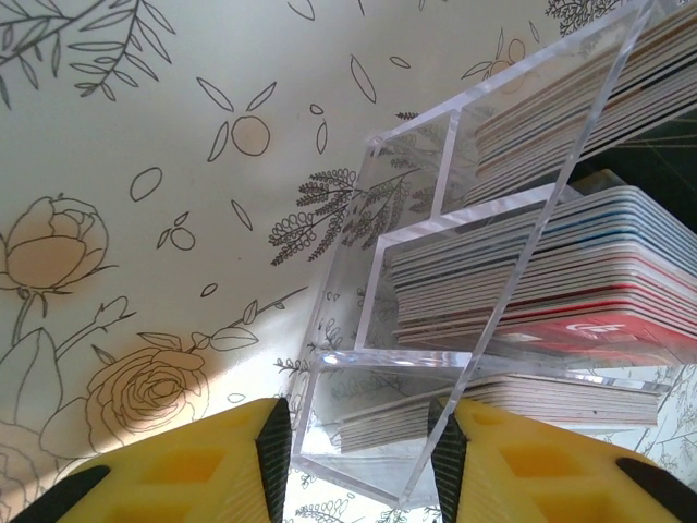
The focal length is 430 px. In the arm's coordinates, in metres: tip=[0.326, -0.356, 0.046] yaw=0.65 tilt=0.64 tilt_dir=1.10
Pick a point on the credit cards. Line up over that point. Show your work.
Credit cards: pixel (523, 295)
Going straight down, the gripper lands at: (300, 370)
Offset right in the image ≈ 0.018 m
Offset up in the image ≈ 0.030 m
Image right, in the arm's axes = (cos(yaw), sin(yaw)) = (cos(0.65), sin(0.65)) = (0.796, 0.605)
Image up, in the arm's axes = (-sin(yaw), cos(yaw)) = (-0.605, 0.796)
Move = offset right × image right + offset up × image up = 0.018 × (0.796, 0.605) + 0.030 × (-0.605, 0.796) = (-0.004, 0.035) m
New position = tip + move = (0.326, -0.356) + (-0.004, 0.035) = (0.322, -0.321) m
Distance to move = √((-0.004)² + 0.035²) = 0.035 m
Lined up already (within 0.02 m)? 0.035 ≥ 0.02, so no
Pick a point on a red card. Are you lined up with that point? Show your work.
Red card: pixel (610, 331)
Going straight down, the gripper lands at: (300, 370)
Offset right in the image ≈ 0.035 m
Offset up in the image ≈ 0.023 m
Image right, in the arm's axes = (cos(yaw), sin(yaw)) = (cos(0.65), sin(0.65)) = (0.796, 0.605)
Image up, in the arm's axes = (-sin(yaw), cos(yaw)) = (-0.605, 0.796)
Move = offset right × image right + offset up × image up = 0.035 × (0.796, 0.605) + 0.023 × (-0.605, 0.796) = (0.014, 0.039) m
New position = tip + move = (0.326, -0.356) + (0.014, 0.039) = (0.340, -0.317) m
Distance to move = √(0.014² + 0.039²) = 0.041 m
Lined up (within 0.02 m)? 0.041 ≥ 0.02, so no
